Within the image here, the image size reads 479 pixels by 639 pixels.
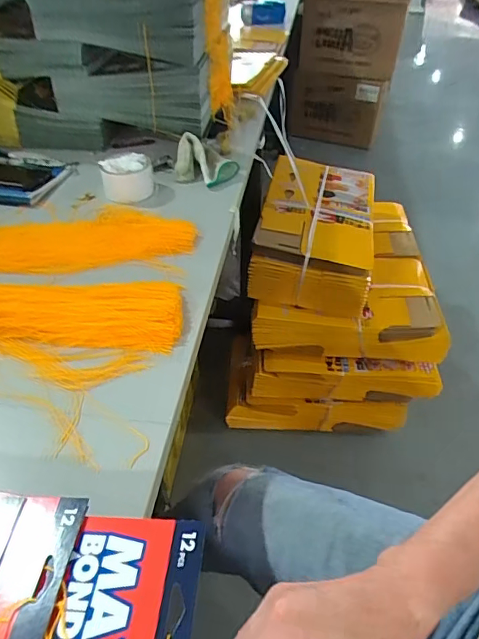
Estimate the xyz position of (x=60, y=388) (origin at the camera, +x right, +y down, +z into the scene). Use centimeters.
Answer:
(-18.9, 7.3, 50.9)

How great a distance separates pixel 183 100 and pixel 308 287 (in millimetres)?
462

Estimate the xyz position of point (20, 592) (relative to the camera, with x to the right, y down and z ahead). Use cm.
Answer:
(-14.3, 17.9, 31.6)

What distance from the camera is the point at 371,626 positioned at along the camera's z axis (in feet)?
0.91

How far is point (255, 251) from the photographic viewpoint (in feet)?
3.42

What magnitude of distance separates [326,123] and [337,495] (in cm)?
215.3

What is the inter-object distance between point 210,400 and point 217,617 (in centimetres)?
55.4

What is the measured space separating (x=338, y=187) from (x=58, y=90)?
66.7cm

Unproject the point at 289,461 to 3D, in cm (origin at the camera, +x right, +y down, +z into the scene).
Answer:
(15.0, 42.9, 145.4)

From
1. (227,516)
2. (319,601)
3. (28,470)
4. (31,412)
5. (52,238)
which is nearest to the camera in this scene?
(319,601)

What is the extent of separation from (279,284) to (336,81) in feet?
5.24

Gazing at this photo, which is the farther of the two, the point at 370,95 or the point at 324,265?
the point at 370,95

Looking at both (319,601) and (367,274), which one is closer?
(319,601)

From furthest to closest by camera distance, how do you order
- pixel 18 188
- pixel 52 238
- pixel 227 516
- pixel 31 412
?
pixel 18 188, pixel 52 238, pixel 227 516, pixel 31 412

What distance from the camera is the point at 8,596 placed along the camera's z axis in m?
0.31

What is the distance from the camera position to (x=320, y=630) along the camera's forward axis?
27.6cm

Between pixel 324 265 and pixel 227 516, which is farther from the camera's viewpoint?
pixel 324 265

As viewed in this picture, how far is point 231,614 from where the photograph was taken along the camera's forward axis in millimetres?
938

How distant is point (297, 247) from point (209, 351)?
1.634 feet

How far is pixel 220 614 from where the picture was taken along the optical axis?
93.3cm

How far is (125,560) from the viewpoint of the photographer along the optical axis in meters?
0.33

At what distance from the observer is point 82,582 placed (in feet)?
1.05

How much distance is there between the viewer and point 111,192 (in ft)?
2.57
